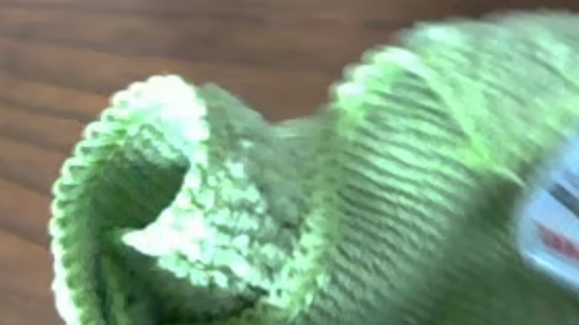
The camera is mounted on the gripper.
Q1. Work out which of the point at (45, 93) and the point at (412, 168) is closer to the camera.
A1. the point at (412, 168)

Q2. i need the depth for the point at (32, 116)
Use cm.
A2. about 20.6 centimeters

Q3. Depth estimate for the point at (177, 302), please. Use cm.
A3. about 9.3 centimeters

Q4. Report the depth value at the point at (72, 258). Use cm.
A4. about 8.3 centimeters

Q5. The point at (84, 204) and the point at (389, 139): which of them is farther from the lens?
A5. the point at (389, 139)

